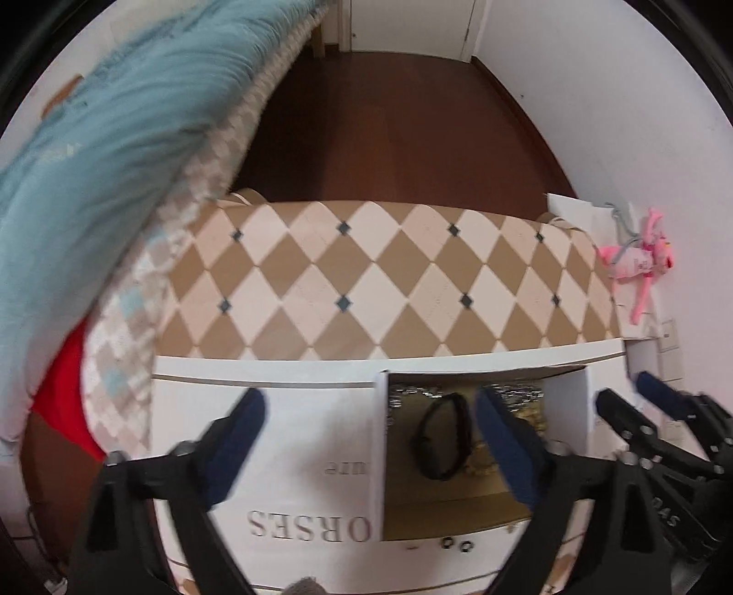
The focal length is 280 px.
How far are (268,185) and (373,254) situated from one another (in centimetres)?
78.5

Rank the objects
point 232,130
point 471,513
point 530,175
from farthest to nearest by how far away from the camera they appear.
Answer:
point 530,175 → point 232,130 → point 471,513

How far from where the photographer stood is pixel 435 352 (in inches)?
9.99

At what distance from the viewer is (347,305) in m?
0.265

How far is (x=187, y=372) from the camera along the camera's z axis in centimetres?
23.6

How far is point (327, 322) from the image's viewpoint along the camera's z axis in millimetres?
259

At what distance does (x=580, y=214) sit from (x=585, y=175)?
13.72 inches

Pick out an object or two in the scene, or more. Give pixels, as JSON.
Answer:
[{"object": "black band", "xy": [442, 439]}]

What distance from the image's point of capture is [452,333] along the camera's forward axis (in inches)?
10.24

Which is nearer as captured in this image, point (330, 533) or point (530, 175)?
point (330, 533)

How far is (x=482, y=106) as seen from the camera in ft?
3.693

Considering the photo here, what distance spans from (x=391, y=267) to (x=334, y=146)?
0.900 meters

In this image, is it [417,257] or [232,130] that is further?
[232,130]

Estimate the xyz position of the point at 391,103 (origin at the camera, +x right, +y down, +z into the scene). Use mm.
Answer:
(111, -988, 1068)

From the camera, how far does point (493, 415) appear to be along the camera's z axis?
94 millimetres

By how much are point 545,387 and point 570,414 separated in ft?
0.154

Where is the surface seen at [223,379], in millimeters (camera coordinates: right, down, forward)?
(-137, 65, 237)

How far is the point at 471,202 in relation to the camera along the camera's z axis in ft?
2.915
